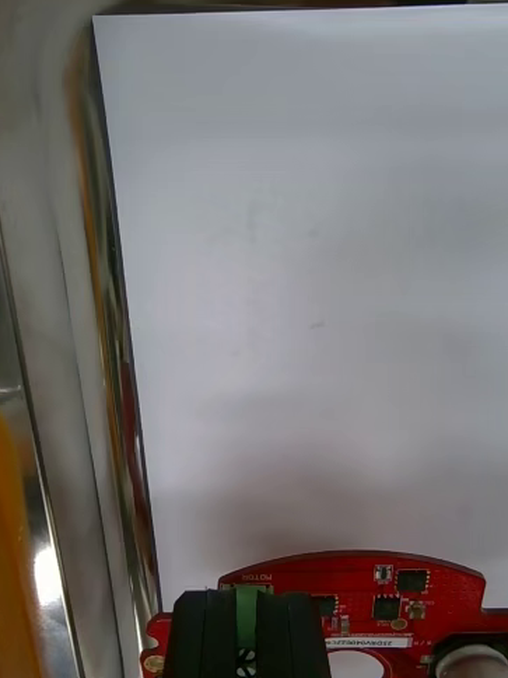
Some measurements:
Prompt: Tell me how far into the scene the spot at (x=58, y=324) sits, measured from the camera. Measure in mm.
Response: I'd estimate 116 millimeters.

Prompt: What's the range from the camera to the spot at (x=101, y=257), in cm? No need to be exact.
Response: Somewhere near 13 centimeters.

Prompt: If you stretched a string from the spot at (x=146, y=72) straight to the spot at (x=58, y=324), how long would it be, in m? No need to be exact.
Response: Around 0.06 meters, point to point.

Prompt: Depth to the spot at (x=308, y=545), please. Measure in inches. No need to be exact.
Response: The camera is 6 inches from the spot at (x=308, y=545).

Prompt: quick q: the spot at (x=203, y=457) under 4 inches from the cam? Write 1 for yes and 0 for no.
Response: 0

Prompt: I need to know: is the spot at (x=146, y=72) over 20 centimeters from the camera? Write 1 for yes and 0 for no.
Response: 0

